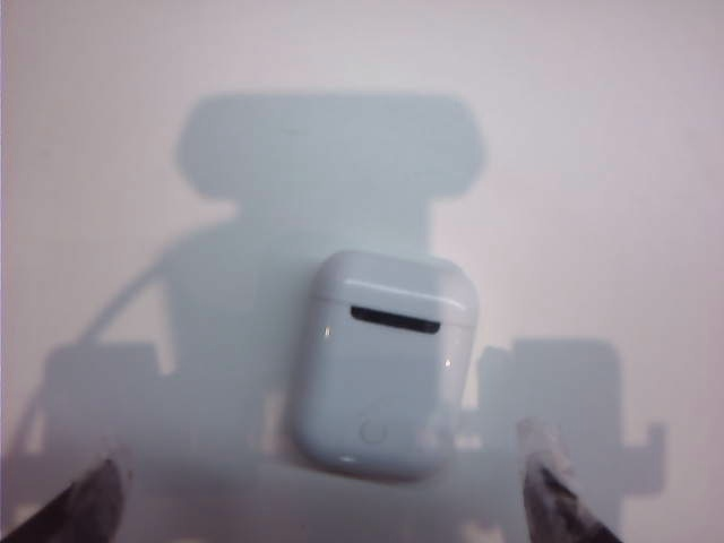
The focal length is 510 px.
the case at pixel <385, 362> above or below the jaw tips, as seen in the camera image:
Above
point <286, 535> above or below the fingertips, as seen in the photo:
Below
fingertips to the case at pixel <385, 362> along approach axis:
3.1 cm
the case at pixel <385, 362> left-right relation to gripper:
Right
